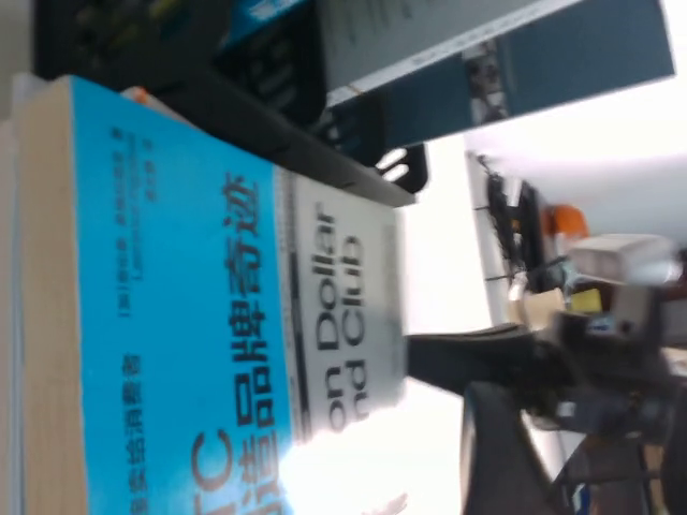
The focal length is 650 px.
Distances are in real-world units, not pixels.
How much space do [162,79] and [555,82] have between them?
10.25 inches

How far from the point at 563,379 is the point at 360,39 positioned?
0.205 m

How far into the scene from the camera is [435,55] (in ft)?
0.985

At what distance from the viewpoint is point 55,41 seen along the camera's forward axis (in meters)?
0.306

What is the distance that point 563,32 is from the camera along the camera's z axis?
0.412 meters

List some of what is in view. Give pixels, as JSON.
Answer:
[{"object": "cover", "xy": [193, 299]}]

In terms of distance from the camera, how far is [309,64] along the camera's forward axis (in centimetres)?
31.9

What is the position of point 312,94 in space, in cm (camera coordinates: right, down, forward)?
(-1.3, -8.7, 32.1)

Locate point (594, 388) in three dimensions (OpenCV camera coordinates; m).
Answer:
(0.134, 0.062, 0.346)

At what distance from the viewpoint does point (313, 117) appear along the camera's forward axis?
0.324 meters

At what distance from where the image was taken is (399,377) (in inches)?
14.72

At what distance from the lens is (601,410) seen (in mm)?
346

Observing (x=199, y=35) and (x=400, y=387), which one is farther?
(x=400, y=387)

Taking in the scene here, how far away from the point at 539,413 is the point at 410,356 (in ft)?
0.252

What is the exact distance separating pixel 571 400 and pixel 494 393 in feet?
0.858

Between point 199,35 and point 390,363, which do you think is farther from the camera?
point 390,363

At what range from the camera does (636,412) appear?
0.347 metres
